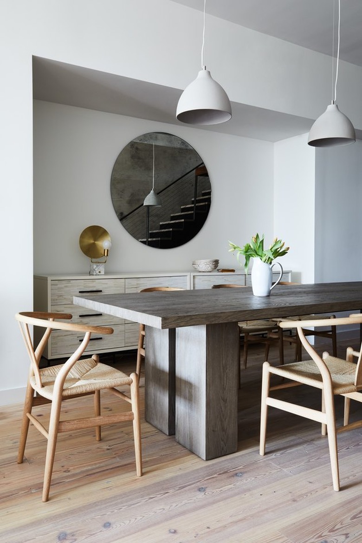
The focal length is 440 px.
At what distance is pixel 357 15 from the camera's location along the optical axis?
12.7 ft

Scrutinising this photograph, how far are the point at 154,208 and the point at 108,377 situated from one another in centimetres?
288

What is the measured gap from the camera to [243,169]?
212 inches

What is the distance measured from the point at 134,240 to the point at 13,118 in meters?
1.87

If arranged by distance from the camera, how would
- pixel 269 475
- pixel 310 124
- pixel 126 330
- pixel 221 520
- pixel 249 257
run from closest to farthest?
1. pixel 221 520
2. pixel 269 475
3. pixel 249 257
4. pixel 126 330
5. pixel 310 124

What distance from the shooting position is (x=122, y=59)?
3387 millimetres

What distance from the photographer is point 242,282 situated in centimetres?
467

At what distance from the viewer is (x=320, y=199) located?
513 cm

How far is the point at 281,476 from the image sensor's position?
1.98 metres

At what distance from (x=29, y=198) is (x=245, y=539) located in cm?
243

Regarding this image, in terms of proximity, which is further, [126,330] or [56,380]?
[126,330]

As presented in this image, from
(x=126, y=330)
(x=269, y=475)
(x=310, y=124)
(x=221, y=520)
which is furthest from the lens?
(x=310, y=124)

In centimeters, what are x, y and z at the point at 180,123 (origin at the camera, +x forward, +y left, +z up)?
(480, 0, 159)

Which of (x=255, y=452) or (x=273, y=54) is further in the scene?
(x=273, y=54)

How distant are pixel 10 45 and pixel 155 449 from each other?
2.69 m

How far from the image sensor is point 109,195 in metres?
4.44

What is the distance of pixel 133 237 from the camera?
15.0ft

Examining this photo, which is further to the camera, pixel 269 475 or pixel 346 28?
pixel 346 28

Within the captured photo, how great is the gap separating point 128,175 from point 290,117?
1734 mm

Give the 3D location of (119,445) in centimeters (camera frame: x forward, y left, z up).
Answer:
(231, 32, -90)

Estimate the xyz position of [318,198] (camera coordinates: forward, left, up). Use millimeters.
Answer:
(5102, -1578, 838)

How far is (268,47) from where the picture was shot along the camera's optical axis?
420 centimetres

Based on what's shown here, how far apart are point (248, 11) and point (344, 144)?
1.60 metres
